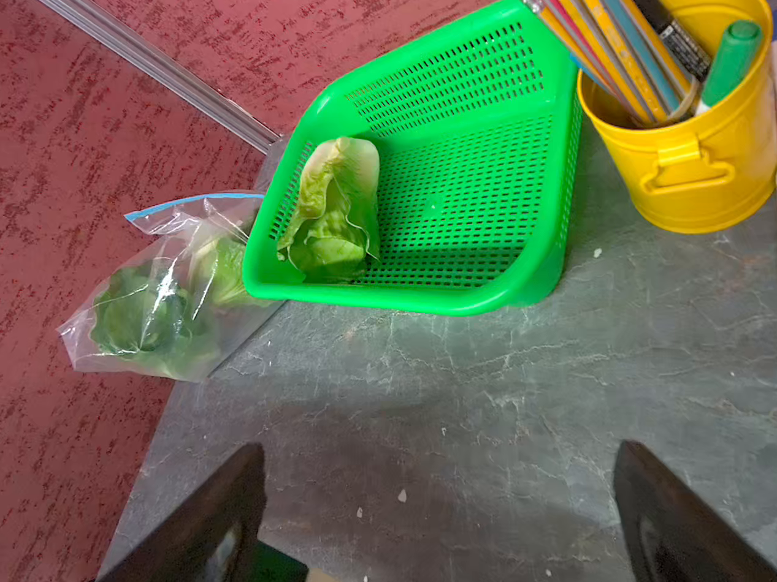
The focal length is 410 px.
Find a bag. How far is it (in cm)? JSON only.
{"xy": [172, 314], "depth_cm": 45.4}
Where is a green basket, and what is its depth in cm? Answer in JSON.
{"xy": [466, 110], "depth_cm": 46.0}
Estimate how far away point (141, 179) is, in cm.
69.8
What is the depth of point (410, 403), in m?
0.37
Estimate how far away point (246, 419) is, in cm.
50.9
